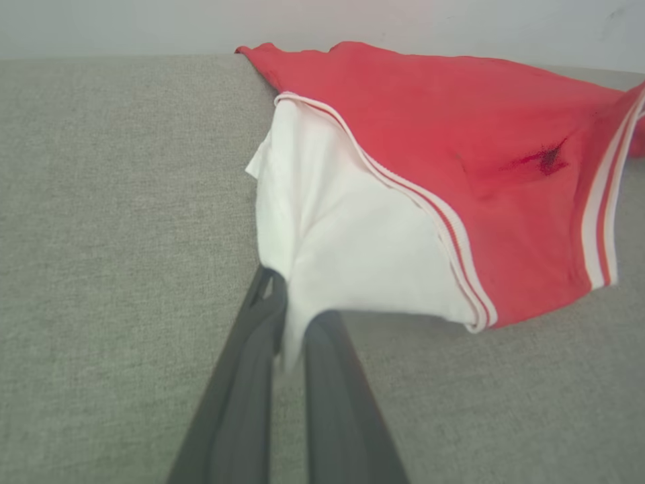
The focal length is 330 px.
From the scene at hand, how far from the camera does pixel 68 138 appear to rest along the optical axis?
0.208m

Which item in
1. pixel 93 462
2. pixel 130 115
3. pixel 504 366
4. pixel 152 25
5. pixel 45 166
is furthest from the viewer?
pixel 152 25

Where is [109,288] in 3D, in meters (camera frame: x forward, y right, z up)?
(0.155, -0.105, -0.023)

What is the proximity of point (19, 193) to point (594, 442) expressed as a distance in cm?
33.6

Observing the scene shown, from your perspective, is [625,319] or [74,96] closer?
[625,319]

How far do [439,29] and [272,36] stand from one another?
27.9 centimetres

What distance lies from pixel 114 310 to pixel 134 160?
0.342 feet

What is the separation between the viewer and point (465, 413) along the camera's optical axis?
156mm

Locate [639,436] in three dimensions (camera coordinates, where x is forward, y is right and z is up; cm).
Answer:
(16.7, 16.1, -9.9)

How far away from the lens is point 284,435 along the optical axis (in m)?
0.137

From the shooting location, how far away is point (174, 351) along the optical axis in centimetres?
14.5

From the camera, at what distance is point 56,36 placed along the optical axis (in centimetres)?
39.4

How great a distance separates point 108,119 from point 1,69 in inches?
5.49

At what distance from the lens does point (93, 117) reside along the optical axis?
0.224 meters

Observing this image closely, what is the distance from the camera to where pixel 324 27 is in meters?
0.482

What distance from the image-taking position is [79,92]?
0.242 metres

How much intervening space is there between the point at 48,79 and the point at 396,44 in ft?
1.601

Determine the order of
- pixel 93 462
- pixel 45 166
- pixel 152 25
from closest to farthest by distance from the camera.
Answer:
pixel 93 462 < pixel 45 166 < pixel 152 25

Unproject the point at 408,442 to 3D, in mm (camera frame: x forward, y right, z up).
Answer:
(145, 37, -87)

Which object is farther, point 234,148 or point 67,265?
point 234,148

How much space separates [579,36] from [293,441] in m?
0.835

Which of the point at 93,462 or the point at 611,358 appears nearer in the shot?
the point at 93,462

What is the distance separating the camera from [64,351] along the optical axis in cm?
13.7
